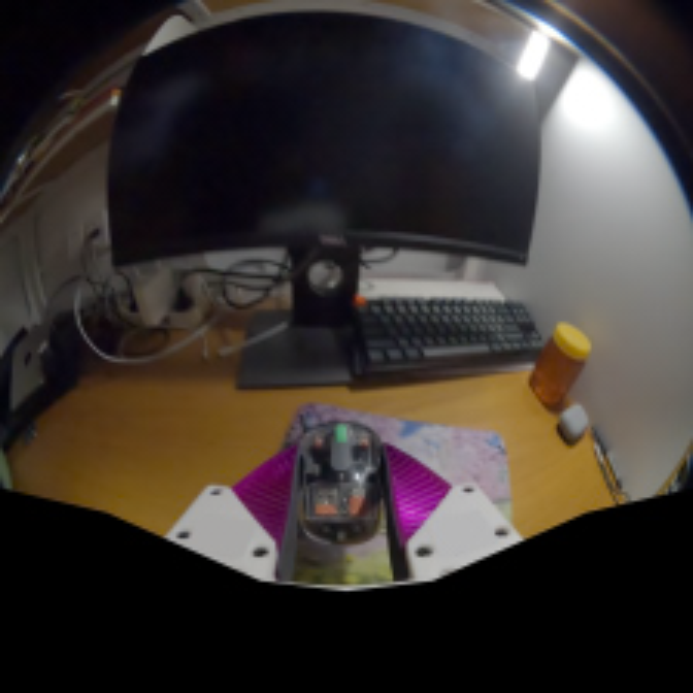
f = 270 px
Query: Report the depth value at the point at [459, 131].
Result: I'd estimate 20.9cm.
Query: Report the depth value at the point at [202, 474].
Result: I'd estimate 23.3cm.
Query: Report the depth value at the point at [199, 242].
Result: I'd estimate 23.9cm.
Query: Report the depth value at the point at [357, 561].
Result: I'd estimate 18.0cm.
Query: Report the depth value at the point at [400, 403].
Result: I'd estimate 34.2cm.
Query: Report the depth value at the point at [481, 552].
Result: I'd estimate 5.5cm.
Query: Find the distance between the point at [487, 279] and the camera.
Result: The depth is 55.9cm.
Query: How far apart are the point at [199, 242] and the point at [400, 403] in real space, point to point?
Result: Around 30.7cm.
